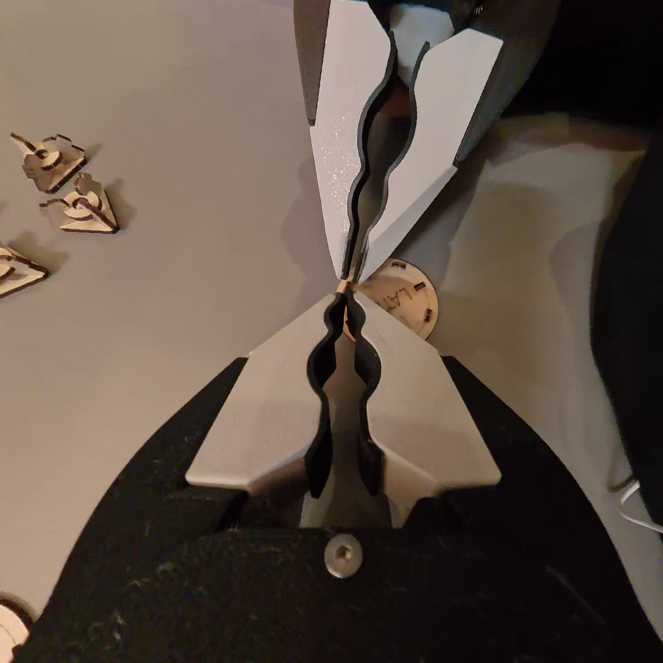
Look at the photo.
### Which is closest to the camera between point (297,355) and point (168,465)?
point (168,465)

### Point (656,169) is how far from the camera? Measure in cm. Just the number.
14.9

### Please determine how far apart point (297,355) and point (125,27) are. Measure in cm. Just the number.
28.4

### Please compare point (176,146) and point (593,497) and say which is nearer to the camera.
point (593,497)

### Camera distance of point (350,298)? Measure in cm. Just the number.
13.1

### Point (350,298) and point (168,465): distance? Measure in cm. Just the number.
8.4

